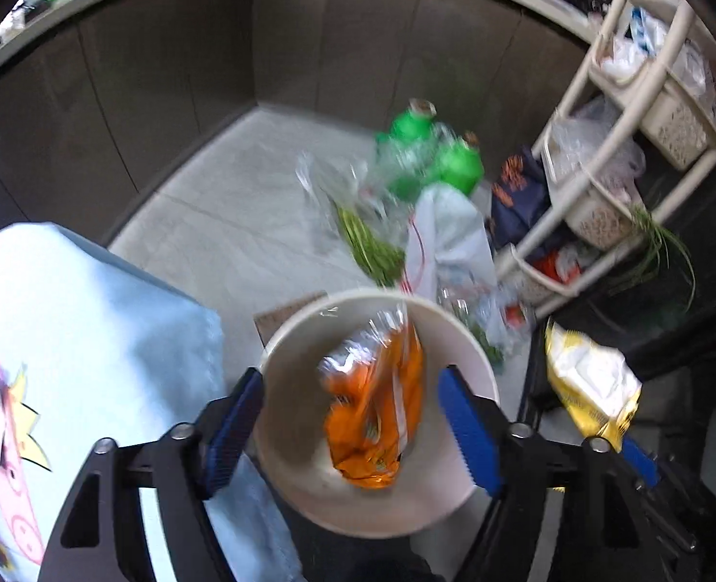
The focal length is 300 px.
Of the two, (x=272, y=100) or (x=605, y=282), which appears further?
(x=272, y=100)

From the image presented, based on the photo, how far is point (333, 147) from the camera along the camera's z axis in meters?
1.044

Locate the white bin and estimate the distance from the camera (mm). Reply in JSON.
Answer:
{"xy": [477, 356], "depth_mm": 231}

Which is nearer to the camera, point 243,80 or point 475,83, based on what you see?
point 475,83

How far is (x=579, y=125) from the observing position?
487mm

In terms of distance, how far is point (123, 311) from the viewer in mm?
120

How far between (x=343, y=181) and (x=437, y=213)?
29.6cm

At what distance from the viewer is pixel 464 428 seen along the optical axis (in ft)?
0.292

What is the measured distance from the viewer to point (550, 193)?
529mm

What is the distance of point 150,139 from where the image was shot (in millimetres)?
696

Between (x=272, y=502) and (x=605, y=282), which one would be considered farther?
(x=605, y=282)

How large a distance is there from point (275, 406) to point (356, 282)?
58.6 centimetres

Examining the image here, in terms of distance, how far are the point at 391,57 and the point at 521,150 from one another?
541mm

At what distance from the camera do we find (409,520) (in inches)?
6.87

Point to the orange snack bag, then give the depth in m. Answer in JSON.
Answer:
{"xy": [376, 409], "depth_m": 0.208}

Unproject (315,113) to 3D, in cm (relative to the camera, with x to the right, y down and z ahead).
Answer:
(-17.5, -74.7, 108.1)

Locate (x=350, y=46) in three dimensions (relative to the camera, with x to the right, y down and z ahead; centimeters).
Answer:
(-2.2, -84.9, 76.8)

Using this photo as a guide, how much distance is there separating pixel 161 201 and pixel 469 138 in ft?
3.182

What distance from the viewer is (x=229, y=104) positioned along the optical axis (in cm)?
96.1
